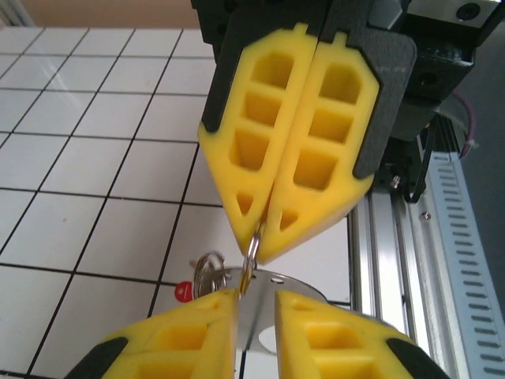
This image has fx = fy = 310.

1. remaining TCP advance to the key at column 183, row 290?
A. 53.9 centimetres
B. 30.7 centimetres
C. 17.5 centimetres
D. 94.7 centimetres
C
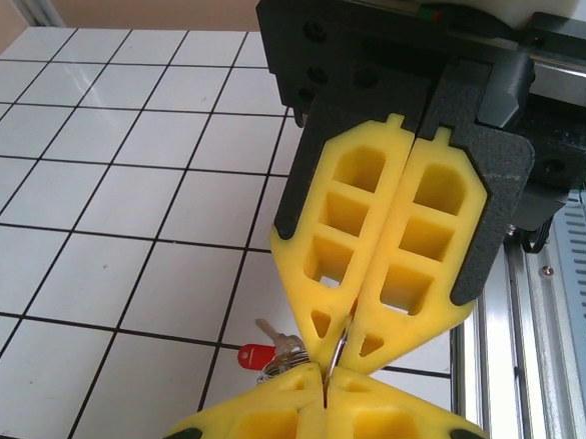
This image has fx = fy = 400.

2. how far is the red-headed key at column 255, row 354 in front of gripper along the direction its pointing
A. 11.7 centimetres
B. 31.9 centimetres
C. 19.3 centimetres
C
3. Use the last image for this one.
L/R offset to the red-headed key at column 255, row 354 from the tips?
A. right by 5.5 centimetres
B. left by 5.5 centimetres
B
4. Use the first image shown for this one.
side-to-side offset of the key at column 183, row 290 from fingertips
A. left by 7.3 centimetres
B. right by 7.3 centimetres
A
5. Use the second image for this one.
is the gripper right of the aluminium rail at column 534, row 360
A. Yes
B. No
B
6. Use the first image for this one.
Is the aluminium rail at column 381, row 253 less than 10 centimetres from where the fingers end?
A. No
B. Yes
A
